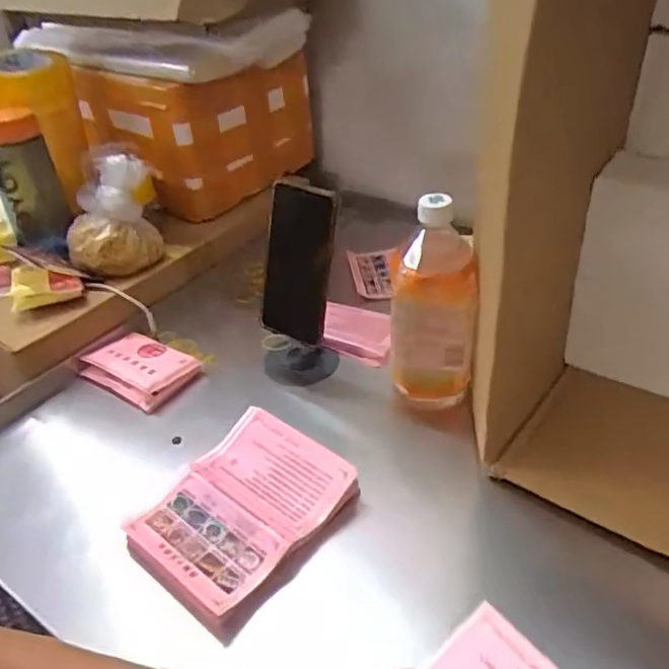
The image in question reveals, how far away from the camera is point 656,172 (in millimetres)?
569

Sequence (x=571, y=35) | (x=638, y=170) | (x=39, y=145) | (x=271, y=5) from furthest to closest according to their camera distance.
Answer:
(x=39, y=145) → (x=271, y=5) → (x=638, y=170) → (x=571, y=35)

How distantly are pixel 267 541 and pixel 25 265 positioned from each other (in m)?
0.467

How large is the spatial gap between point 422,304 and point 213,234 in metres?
0.414

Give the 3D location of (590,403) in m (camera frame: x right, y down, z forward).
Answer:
(0.247, 0.067, 0.599)

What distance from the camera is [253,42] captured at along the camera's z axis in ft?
2.331

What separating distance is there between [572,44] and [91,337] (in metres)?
0.572

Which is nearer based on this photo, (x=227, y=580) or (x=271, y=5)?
(x=227, y=580)

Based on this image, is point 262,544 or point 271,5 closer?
point 262,544

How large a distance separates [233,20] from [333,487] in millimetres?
524

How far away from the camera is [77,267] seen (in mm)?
730

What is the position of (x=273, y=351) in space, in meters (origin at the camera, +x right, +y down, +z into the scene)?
(-0.069, 0.019, 0.697)

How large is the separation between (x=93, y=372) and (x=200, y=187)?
0.288 metres

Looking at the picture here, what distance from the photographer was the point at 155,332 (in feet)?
2.411

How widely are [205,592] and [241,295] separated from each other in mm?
407

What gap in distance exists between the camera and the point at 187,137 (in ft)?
2.541

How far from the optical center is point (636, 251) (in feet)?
1.901

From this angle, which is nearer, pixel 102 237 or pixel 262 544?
pixel 262 544

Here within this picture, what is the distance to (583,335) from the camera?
0.650 metres

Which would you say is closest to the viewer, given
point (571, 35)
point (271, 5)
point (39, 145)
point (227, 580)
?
point (571, 35)

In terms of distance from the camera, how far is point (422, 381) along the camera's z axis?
24.18 inches

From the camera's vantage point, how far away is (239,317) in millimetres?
779

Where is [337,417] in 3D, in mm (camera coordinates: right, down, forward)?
(3, 82, 615)
